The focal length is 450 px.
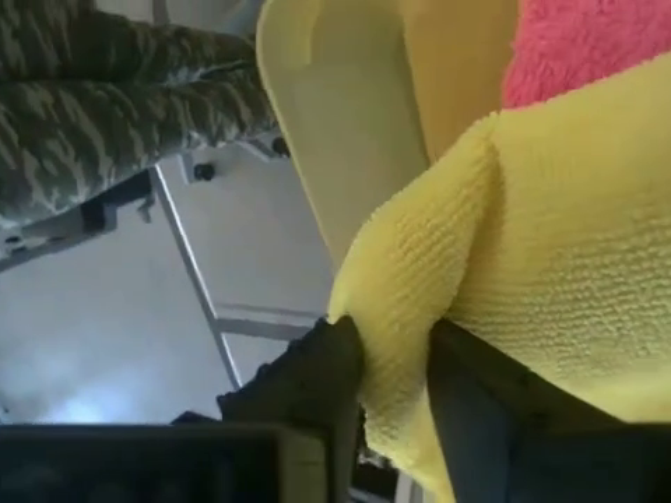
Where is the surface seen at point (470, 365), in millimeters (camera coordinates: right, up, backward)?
(23, -19, -77)

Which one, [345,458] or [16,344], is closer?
[345,458]

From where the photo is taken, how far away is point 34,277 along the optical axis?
2.722m

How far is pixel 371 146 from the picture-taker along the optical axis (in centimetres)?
15.3

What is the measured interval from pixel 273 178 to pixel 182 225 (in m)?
0.533

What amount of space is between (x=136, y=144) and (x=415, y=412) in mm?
607

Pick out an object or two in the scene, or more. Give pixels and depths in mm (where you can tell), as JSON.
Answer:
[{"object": "pink towel", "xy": [611, 44]}, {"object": "yellow towel", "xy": [625, 238], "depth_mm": 90}]

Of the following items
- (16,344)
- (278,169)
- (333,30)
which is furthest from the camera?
(16,344)

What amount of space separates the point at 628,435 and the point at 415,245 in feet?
0.185

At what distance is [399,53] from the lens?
162 millimetres

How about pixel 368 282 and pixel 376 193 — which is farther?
pixel 376 193

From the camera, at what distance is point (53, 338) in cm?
294.6

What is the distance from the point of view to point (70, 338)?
2784 millimetres

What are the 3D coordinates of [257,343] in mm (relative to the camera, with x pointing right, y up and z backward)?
(-288, -343, -1707)

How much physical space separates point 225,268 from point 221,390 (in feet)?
2.169

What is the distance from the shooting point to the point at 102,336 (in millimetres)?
2484

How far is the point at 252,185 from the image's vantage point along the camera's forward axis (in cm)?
139.2

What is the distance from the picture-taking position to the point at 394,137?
0.530 feet
